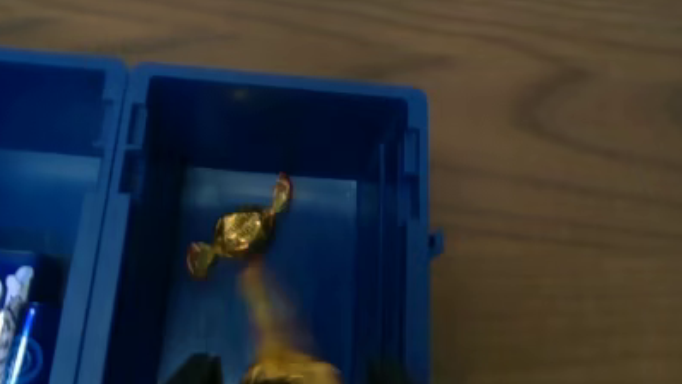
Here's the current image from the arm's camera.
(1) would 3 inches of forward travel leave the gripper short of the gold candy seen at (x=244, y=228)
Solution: Yes.
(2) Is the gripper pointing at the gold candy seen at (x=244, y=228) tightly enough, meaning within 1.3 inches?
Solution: No.
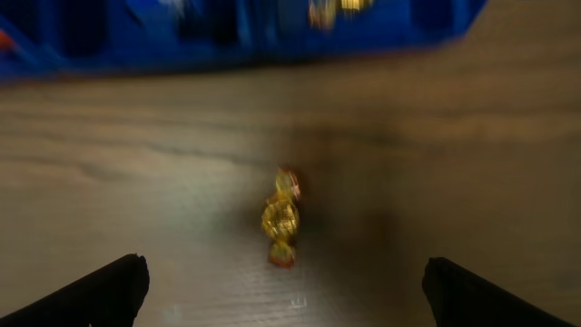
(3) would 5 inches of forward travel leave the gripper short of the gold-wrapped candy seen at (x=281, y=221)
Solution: No.
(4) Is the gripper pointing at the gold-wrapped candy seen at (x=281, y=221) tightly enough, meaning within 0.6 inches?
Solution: No.
